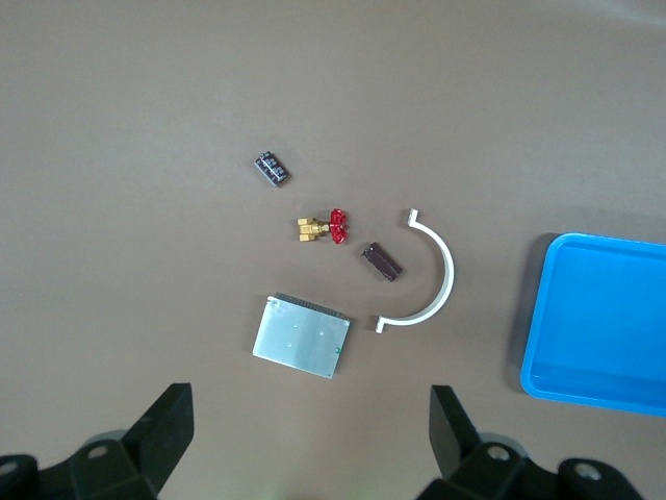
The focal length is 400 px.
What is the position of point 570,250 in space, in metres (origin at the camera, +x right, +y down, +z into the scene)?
(0.365, -0.006, 0.624)

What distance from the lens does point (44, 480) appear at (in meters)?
0.10

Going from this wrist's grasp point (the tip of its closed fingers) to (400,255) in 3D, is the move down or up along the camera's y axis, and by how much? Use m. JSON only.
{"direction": "up", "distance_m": 0.060}

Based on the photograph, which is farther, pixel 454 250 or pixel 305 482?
pixel 305 482

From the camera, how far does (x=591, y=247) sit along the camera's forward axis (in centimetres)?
62.0

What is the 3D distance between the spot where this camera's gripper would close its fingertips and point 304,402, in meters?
0.54

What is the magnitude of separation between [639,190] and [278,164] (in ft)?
1.82

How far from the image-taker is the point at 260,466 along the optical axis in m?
0.69

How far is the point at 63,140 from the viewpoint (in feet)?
2.06

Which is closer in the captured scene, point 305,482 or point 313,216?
point 313,216

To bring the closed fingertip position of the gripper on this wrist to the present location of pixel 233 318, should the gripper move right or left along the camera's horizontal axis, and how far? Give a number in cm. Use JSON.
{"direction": "left", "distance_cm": 15.7}

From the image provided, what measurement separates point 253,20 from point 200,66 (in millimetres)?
105

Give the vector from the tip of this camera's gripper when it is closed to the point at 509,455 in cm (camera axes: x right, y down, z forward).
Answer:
(5.5, -1.1, -6.2)

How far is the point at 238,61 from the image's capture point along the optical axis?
605mm

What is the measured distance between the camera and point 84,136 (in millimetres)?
626

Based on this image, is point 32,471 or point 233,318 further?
point 233,318

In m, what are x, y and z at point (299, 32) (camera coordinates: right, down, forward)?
(-0.055, -0.329, 0.596)

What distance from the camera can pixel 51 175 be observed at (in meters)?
0.64

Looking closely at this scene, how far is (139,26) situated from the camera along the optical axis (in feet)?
1.98

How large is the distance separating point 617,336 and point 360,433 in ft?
1.46

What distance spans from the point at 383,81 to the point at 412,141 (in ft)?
0.32

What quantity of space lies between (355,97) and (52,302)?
0.59 metres

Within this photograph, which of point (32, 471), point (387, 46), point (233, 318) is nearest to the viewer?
point (32, 471)

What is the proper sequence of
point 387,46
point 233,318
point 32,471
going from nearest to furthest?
point 32,471
point 387,46
point 233,318

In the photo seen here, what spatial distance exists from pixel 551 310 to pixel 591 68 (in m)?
0.37

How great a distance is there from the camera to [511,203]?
2.035 ft

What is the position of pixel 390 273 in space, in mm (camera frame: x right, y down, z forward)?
(83, 29, 617)
